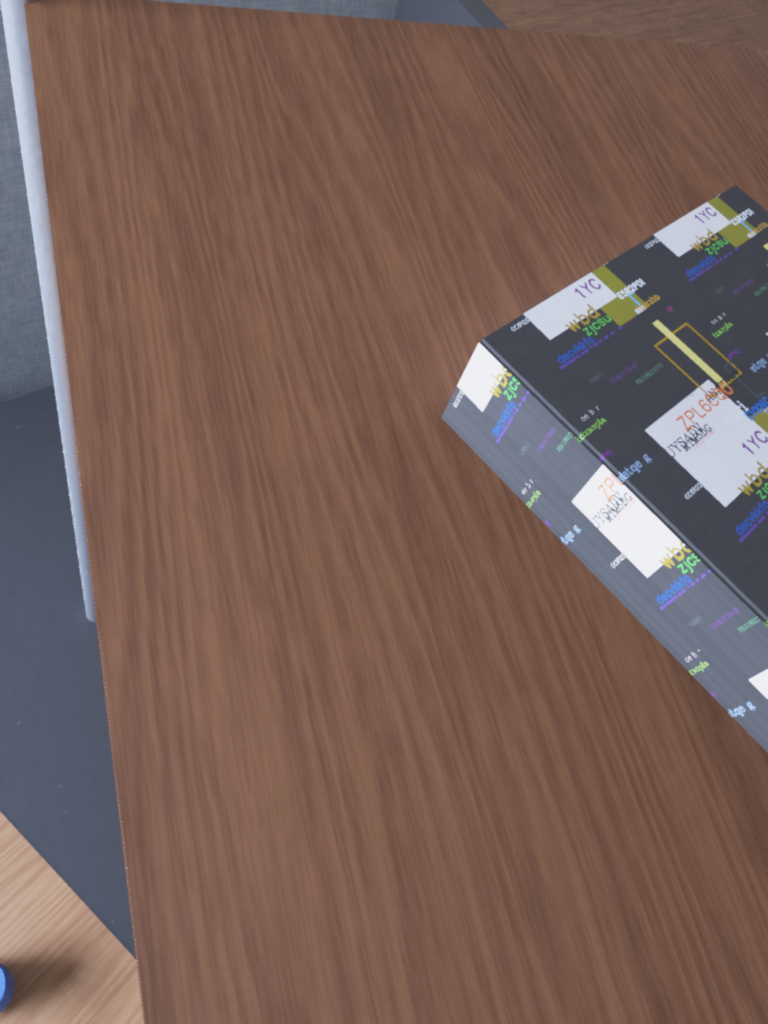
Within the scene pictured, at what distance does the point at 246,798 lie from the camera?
17.1 cm

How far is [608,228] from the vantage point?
0.288 m

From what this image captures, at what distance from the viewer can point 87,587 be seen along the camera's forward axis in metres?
0.649

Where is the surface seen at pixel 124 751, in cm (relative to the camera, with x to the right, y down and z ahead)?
(-5.1, 4.7, 17.0)

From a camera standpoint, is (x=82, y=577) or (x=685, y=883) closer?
(x=685, y=883)

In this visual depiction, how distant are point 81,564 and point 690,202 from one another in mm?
474

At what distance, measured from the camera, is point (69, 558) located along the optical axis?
2.385 ft

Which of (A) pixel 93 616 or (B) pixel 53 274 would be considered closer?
(B) pixel 53 274

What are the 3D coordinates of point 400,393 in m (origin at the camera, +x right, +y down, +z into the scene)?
(0.004, -0.032, 0.232)

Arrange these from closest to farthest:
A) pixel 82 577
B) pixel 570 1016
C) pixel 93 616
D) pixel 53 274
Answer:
pixel 570 1016 < pixel 53 274 < pixel 82 577 < pixel 93 616

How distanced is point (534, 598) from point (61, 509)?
0.623 metres

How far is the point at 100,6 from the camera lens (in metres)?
0.282

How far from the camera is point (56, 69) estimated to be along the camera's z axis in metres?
0.262

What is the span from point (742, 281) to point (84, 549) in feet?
1.567

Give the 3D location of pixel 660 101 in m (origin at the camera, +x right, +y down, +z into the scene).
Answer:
(0.107, -0.159, 0.334)

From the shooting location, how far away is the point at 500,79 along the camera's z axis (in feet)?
1.035

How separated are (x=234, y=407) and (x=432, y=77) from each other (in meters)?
0.165

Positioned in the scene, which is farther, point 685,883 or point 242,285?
point 242,285

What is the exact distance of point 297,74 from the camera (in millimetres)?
289

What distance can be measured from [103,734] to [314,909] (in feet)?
1.797

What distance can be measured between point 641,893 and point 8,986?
521 mm

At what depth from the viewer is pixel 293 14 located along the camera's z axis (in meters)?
0.305

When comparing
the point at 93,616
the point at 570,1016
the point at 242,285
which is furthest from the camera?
the point at 93,616
